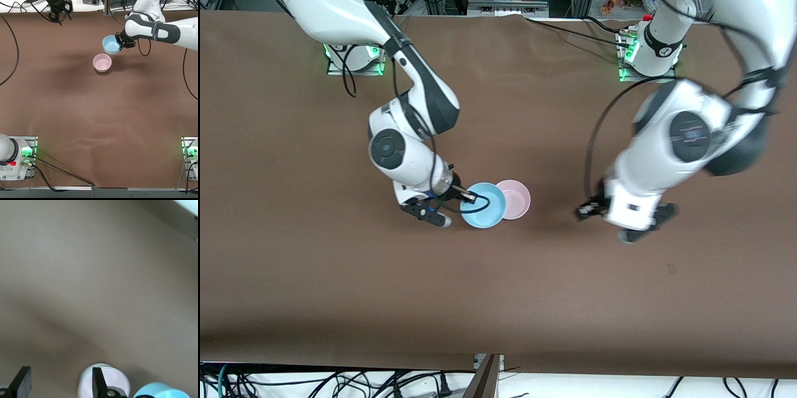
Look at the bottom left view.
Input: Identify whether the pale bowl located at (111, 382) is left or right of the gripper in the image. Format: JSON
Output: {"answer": "right"}
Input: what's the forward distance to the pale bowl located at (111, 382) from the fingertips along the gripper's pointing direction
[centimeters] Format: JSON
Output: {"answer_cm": 30}
